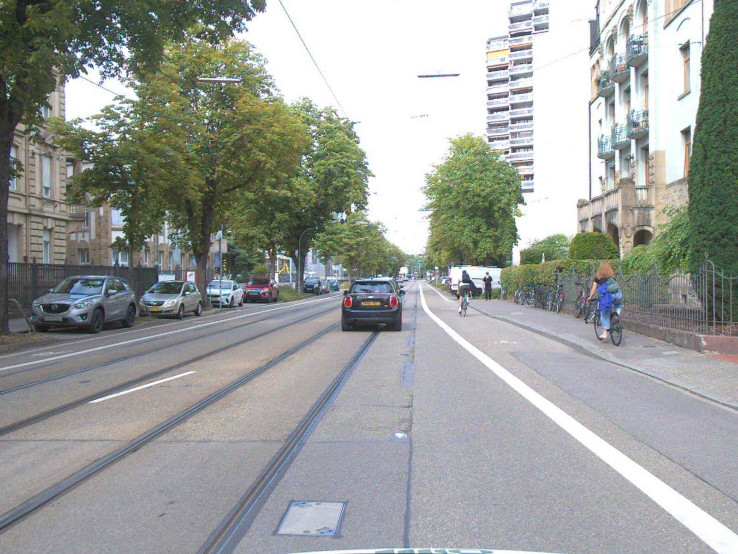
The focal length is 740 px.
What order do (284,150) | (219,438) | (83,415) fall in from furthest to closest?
(284,150) > (83,415) > (219,438)

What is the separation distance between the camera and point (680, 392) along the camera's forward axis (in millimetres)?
9916

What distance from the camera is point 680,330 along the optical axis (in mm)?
15207

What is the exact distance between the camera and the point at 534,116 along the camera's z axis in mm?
77216

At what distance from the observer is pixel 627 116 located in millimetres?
39525

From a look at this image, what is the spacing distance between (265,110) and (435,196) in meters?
45.8

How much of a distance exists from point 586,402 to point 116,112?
78.7ft

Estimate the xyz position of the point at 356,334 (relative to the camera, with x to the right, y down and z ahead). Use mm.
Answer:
(-316, 1433, 19711)

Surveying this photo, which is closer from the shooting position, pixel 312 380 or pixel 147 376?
pixel 312 380

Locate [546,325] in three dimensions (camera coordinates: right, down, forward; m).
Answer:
(5.12, 1.32, 21.26)

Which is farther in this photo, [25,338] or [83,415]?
[25,338]

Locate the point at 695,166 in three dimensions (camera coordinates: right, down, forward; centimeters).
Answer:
(689, -221, 1546)

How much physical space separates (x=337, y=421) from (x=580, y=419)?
8.61ft

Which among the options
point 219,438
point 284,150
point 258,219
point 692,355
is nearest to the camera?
point 219,438

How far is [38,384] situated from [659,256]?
47.3 feet

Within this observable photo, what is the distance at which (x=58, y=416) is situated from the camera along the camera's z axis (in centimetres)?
836

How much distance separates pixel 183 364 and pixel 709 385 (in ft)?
28.2

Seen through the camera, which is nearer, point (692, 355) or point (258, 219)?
point (692, 355)

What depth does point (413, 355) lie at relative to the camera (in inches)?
573

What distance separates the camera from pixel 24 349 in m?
17.8

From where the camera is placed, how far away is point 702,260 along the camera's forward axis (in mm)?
15123

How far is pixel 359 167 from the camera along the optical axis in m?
70.3

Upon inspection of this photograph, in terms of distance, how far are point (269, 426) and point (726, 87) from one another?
12.1 meters
